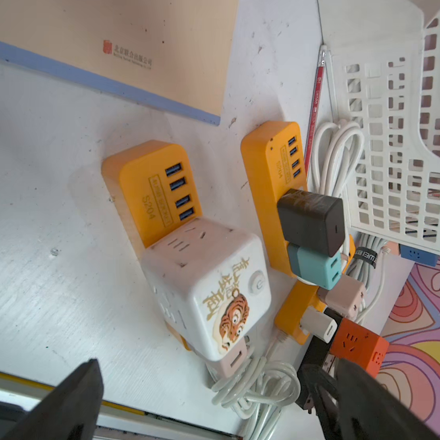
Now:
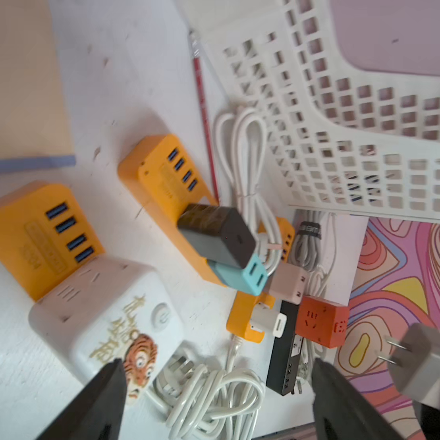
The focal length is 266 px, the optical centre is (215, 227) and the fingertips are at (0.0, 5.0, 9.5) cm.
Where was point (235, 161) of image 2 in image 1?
[327, 166]
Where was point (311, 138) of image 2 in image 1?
[404, 164]
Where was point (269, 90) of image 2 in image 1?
[375, 110]
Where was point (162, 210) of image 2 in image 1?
[271, 186]
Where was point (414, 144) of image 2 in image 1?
out of view
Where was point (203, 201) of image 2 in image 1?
[303, 190]
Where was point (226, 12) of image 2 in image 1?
[364, 33]
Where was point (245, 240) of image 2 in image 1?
[339, 232]
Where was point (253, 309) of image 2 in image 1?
[305, 309]
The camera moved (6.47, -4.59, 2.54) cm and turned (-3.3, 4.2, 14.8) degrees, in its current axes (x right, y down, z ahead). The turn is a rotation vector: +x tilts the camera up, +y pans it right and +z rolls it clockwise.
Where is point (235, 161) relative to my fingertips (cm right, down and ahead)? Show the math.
In image 1: (327, 166)
Lens distortion: small
Without the rotation = (327, 166) rotated by (3.3, -4.2, -14.8) degrees = (286, 127)
Disparity in x = 286 - 235 = 51 px
Pixels from centre = 286 - 215 = 71 px
Depth = (focal length * move right - pixels from centre * move ahead) / disparity = (266 * 6.47 - 71 * 2.54) / 51 = (1721.02 - 180.34) / 51 = 1540.68 / 51 = 30.2 cm
Right of the camera ≈ 2.2 cm
Down from the camera ≈ -7.0 cm
Offset = (right, down, depth) - fingertips = (2.2, -7.0, 30.2) - (0.0, 5.0, 9.5) = (2.2, -12.0, 20.7) cm
Would the fingertips close on that exact spot? no
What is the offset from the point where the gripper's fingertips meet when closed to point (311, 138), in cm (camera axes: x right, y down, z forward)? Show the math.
In image 1: (404, 164)
Lens distortion: small
Without the rotation = (404, 164) rotated by (3.3, -4.2, -14.8) degrees = (356, 108)
Disparity in x = 356 - 311 = 45 px
Pixels from centre = 356 - 215 = 141 px
Depth = (focal length * move right - pixels from centre * move ahead) / disparity = (266 * 6.47 - 141 * 2.54) / 45 = (1721.02 - 358.14) / 45 = 1362.88 / 45 = 30.3 cm
Right of the camera ≈ 10.9 cm
Down from the camera ≈ -9.5 cm
Offset = (right, down, depth) - fingertips = (10.9, -9.5, 30.3) - (0.0, 5.0, 9.5) = (10.9, -14.5, 20.8) cm
Would the fingertips close on that exact spot? no
